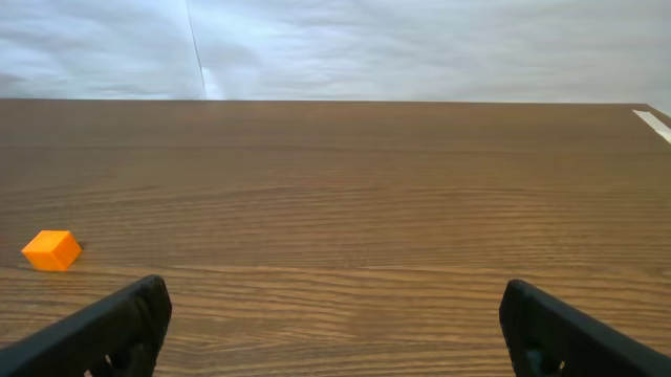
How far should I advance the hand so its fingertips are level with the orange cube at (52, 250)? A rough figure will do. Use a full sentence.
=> The gripper's remaining advance to be level with the orange cube at (52, 250) is 0.16 m.
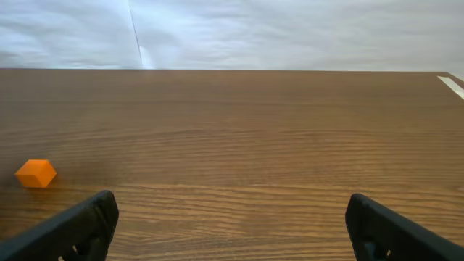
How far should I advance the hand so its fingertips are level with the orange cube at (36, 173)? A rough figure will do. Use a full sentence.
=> The gripper's remaining advance to be level with the orange cube at (36, 173) is 0.16 m.
